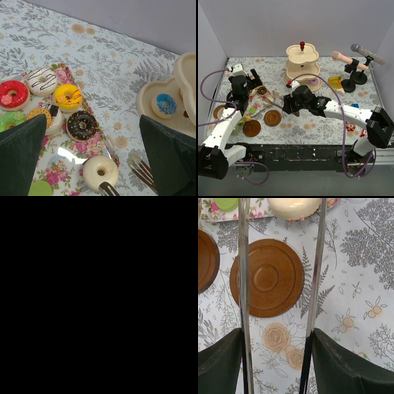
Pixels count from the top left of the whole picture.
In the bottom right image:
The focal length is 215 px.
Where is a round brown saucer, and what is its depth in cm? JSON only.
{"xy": [267, 277], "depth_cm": 29.9}
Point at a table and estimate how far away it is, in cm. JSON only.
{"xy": [388, 254], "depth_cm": 25.4}
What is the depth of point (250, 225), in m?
0.321
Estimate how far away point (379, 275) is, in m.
0.256
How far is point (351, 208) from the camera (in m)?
0.271
